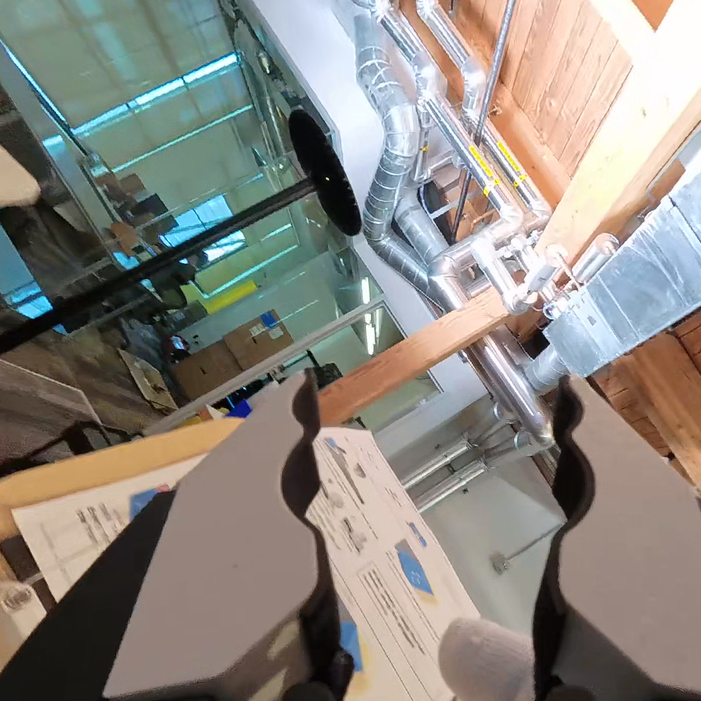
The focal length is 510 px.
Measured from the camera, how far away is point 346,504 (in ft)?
1.570

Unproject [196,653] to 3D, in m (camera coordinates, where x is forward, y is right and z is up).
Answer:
(0.063, -0.019, -0.039)

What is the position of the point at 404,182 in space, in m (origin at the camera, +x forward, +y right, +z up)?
(3.344, 0.394, 0.994)

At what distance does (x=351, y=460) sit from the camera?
54.4 centimetres

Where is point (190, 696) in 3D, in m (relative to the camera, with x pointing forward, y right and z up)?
(0.059, -0.018, -0.042)

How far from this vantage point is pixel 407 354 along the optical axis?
2779mm

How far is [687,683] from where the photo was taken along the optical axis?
0.049m

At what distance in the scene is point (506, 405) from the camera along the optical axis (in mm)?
3129

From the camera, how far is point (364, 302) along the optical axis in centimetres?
480.3

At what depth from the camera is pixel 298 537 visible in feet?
0.262

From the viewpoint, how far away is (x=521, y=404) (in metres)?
2.870

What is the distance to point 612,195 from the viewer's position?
1.983 m
